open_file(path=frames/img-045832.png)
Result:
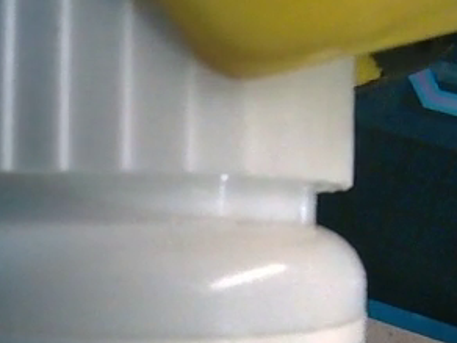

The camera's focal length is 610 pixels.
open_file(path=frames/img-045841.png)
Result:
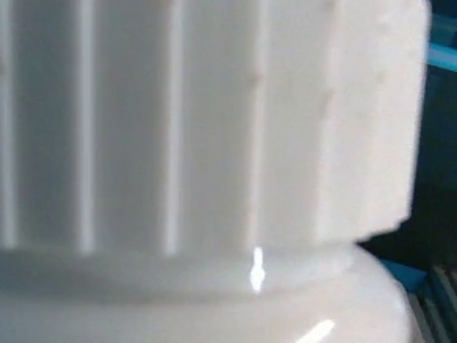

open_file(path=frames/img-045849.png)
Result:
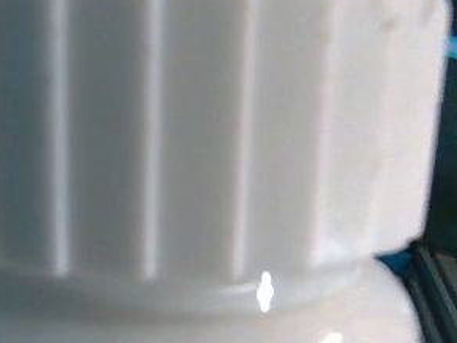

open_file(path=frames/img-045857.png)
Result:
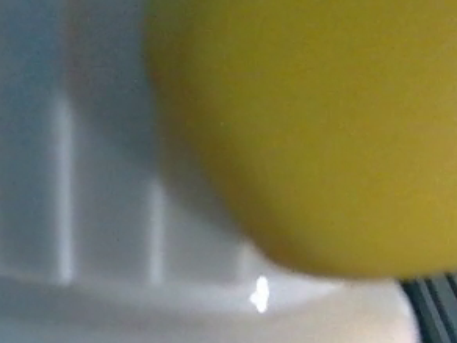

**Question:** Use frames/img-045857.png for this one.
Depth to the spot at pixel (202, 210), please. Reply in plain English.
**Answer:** Roughly 4.5 cm.

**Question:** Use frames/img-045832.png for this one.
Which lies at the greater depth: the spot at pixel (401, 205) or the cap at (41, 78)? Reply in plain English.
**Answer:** The spot at pixel (401, 205) is the more distant one.

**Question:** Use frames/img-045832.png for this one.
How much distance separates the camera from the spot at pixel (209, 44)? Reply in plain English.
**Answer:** About 4.7 cm.

